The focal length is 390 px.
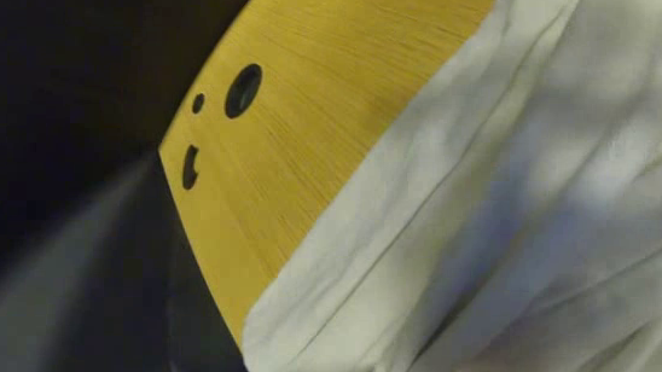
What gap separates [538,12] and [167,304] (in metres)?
0.531

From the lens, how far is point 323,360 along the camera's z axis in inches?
7.01

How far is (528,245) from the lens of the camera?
0.115m

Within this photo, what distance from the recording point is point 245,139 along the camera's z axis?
0.316 m

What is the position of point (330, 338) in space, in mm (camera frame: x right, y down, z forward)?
(-2, 85, 178)

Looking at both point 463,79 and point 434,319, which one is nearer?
point 434,319

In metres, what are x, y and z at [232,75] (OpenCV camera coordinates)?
(-0.105, -0.130, 0.379)

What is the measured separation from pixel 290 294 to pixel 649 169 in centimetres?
19.0

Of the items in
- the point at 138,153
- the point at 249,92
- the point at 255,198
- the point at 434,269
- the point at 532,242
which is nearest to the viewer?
the point at 532,242

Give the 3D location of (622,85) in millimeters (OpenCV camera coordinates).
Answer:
(103, -45, 107)

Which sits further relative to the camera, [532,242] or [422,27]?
[422,27]

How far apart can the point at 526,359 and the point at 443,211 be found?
0.075 m

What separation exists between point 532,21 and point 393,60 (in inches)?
3.64

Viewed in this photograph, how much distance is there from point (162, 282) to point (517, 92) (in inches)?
19.34

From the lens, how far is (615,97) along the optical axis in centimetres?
10.8

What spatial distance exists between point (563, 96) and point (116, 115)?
429 mm

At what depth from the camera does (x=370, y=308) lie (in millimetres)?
167

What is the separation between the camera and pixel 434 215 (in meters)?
0.157

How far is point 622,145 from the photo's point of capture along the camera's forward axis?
0.336ft

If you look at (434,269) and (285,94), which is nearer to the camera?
(434,269)

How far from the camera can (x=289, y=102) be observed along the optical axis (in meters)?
0.287

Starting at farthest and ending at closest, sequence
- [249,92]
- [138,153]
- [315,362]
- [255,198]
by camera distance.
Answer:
[138,153]
[249,92]
[255,198]
[315,362]

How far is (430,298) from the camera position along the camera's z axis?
0.136 m
